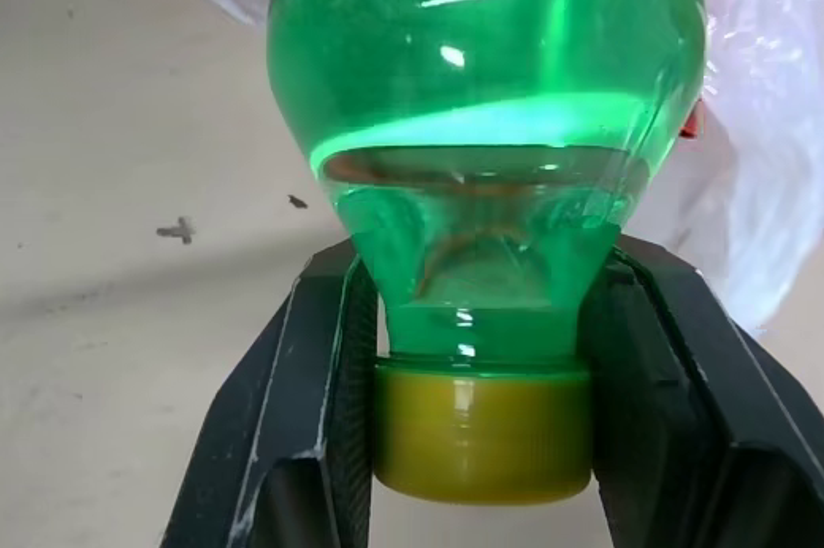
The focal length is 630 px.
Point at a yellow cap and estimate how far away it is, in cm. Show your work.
Pixel: (465, 439)
Edges: (376, 431), (590, 441)
Size in pixels = sqrt((590 - 376)^2 + (441 - 431)^2) = 214 px
Physical size: about 2.5 cm
Distance from the camera = focal length * physical size / size in pixels = 630 * 2.5 / 214 = 7.4 cm
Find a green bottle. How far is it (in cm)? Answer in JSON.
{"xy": [485, 8], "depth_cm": 6.6}
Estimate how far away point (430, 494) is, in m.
0.07
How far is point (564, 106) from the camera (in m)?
0.07
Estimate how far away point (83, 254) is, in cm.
15.2
